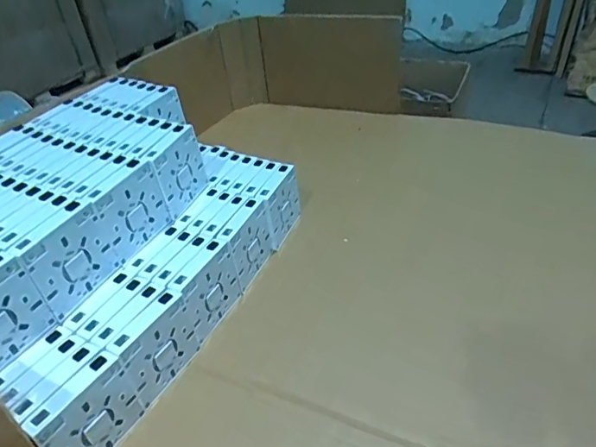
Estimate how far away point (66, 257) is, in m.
0.464
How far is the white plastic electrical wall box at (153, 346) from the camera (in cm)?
48.2
